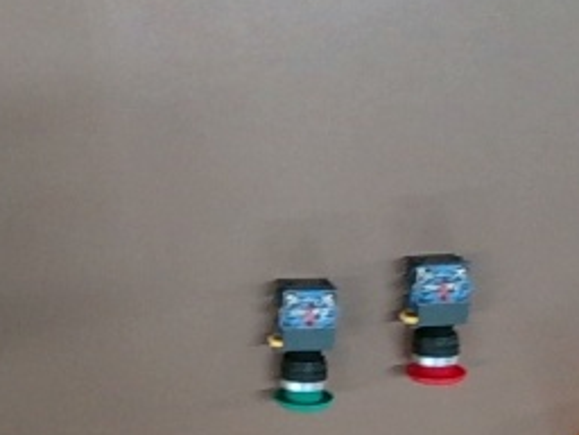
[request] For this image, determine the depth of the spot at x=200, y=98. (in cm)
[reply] 52 cm
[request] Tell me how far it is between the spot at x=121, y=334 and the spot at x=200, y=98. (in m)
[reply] 0.15 m
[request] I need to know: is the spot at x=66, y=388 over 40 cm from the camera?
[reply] Yes
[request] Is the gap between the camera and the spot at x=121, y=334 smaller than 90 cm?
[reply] Yes
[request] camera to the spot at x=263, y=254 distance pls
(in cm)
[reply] 54 cm
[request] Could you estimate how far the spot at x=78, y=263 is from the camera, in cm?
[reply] 53 cm
